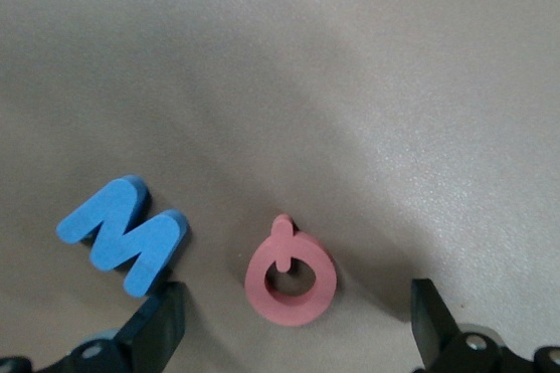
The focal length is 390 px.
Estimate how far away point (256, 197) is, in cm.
14.5
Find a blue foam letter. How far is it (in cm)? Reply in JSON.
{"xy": [111, 212], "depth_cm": 13.6}
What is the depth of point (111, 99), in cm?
14.2
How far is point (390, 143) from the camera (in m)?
0.146
